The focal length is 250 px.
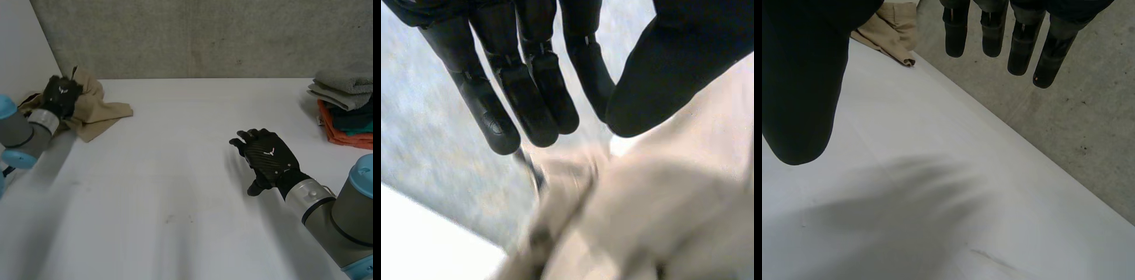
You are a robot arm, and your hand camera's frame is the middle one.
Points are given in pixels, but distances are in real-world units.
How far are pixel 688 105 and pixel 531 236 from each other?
175 mm

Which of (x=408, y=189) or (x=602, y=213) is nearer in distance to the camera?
(x=602, y=213)

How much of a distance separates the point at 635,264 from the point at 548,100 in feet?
0.334

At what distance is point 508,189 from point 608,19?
378mm

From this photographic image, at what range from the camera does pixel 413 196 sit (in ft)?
1.380

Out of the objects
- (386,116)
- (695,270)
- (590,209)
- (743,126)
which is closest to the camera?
(695,270)

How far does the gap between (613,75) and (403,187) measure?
1.404ft

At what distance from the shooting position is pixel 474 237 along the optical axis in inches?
16.31

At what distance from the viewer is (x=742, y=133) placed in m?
0.167

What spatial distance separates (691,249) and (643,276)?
29mm

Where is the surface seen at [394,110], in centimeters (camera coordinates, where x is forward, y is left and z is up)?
(41.8, 29.0, 5.0)

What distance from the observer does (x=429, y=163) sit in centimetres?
42.6

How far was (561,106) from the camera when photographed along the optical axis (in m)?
0.141

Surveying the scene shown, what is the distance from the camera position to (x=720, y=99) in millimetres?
198

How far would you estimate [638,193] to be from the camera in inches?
7.29

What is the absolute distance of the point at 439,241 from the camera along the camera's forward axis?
0.369 metres

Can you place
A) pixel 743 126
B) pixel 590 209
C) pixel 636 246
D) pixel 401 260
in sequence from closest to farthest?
1. pixel 636 246
2. pixel 743 126
3. pixel 590 209
4. pixel 401 260

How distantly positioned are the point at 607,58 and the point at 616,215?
37.7 cm

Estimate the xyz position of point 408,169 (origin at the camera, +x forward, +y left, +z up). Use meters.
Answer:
(0.420, 0.269, -0.051)

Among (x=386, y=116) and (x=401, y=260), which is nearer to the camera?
(x=401, y=260)

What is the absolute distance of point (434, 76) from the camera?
0.430m

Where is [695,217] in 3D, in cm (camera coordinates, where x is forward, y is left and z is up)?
(13.7, -7.2, -4.3)
